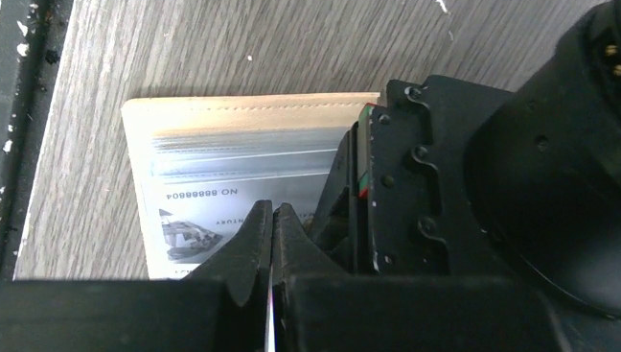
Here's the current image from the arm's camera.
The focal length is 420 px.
Which of these is closer to the viewer: the surface at (142,80) or the surface at (320,154)?
(A) the surface at (320,154)
(B) the surface at (142,80)
B
From where this photo was taken, how far away is the surface at (322,198)?
(A) 65 mm
(B) 160 mm
(C) 102 mm
B
Checking: how far is the surface at (297,139) from my camera right now?
(A) 155 mm
(B) 71 mm
A
